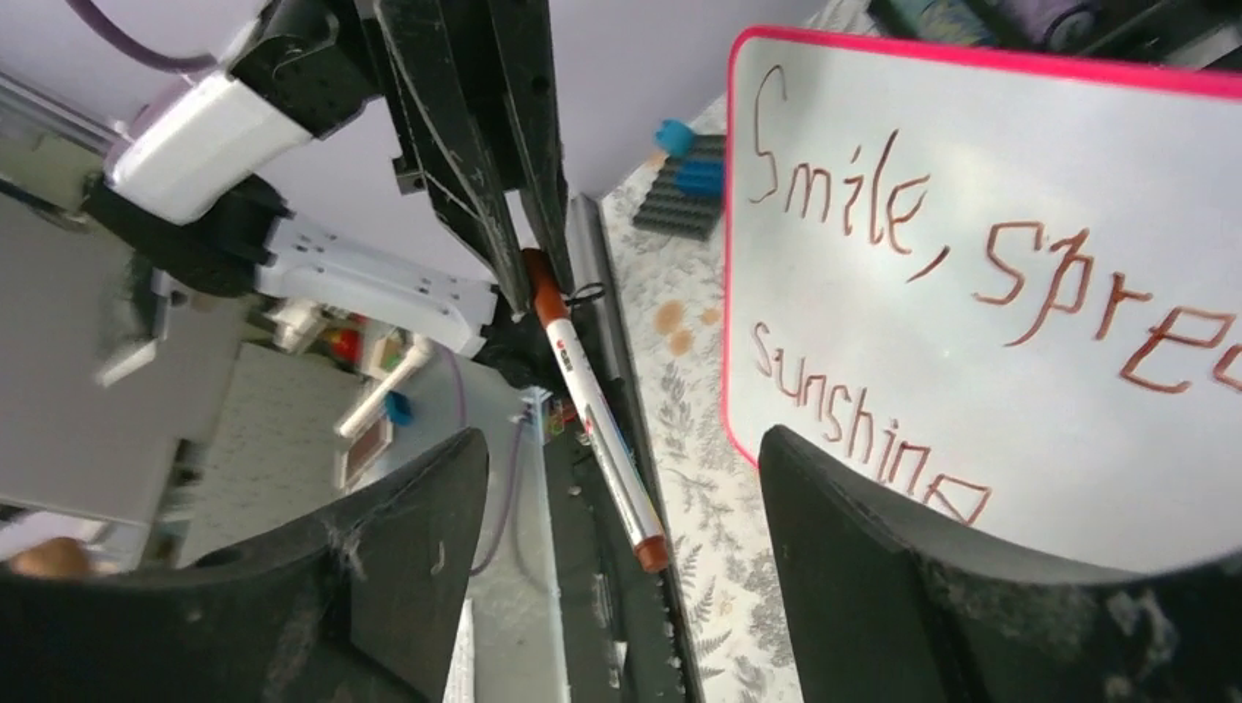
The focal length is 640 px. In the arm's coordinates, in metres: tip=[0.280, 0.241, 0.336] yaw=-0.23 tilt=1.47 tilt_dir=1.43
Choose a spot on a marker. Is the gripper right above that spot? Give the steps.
Marker: at (645, 530)
Spot straight below the gripper: (1000, 626)
Gap right in the picture ≈ -0.028 m
Gap up in the picture ≈ -0.008 m (measured in the arm's xy plane; from this camera angle, the point appears above the landing spot)
Picture right, in the arm's axes = (cos(yaw), sin(yaw)) = (cos(-0.23), sin(-0.23)) = (0.974, -0.228)
Picture up, in the arm's axes = (-sin(yaw), cos(yaw)) = (0.228, 0.974)
Move = gap right × picture right + gap up × picture up = -0.028 × (0.974, -0.228) + (-0.008) × (0.228, 0.974) = (-0.029, -0.001) m
Goal = tip + move = (0.280, 0.241) + (-0.029, -0.001) = (0.251, 0.240) m
Distance to move = √((-0.029)² + (-0.001)²) = 0.029 m
Lined up (within 0.02 m)? 0.029 ≥ 0.02, so no
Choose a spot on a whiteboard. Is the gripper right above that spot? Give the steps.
Whiteboard: at (984, 216)
Spot straight below the gripper: (1000, 626)
Gap right in the picture ≈ 0.079 m (measured in the arm's xy plane; from this camera angle, the point appears left of the landing spot)
Gap up in the picture ≈ 0.116 m
Picture right, in the arm's axes = (cos(yaw), sin(yaw)) = (cos(-0.23), sin(-0.23)) = (0.974, -0.228)
Picture up, in the arm's axes = (-sin(yaw), cos(yaw)) = (0.228, 0.974)
Move = gap right × picture right + gap up × picture up = 0.079 × (0.974, -0.228) + 0.116 × (0.228, 0.974) = (0.103, 0.095) m
Goal = tip + move = (0.280, 0.241) + (0.103, 0.095) = (0.383, 0.336) m
Distance to move = √(0.103² + 0.095²) = 0.140 m
Lined up (within 0.02 m)? 0.140 ≥ 0.02, so no
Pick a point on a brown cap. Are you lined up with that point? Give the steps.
Brown cap: at (549, 303)
Spot straight below the gripper: (1000, 626)
Gap right in the picture ≈ -0.061 m
Gap up in the picture ≈ 0.083 m
Picture right, in the arm's axes = (cos(yaw), sin(yaw)) = (cos(-0.23), sin(-0.23)) = (0.974, -0.228)
Picture up, in the arm's axes = (-sin(yaw), cos(yaw)) = (0.228, 0.974)
Move = gap right × picture right + gap up × picture up = -0.061 × (0.974, -0.228) + 0.083 × (0.228, 0.974) = (-0.040, 0.095) m
Goal = tip + move = (0.280, 0.241) + (-0.040, 0.095) = (0.240, 0.336) m
Distance to move = √((-0.040)² + 0.095²) = 0.103 m
Lined up (within 0.02 m)? 0.103 ≥ 0.02, so no
